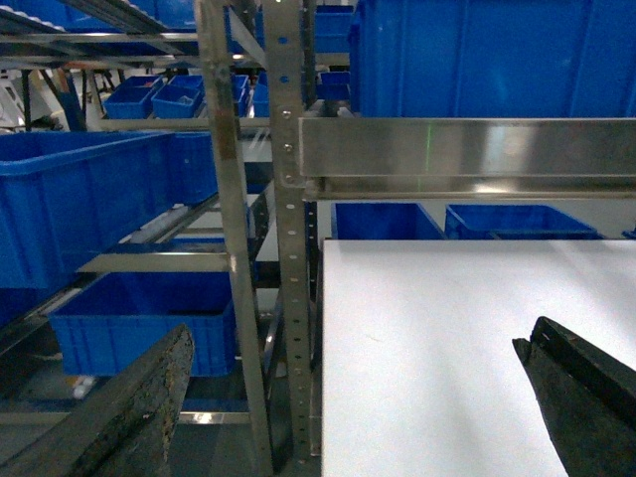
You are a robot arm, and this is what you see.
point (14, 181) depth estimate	0.48 m
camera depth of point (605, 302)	0.47 m
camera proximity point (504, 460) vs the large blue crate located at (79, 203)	point (504, 460)
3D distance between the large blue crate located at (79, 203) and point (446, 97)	0.53 m
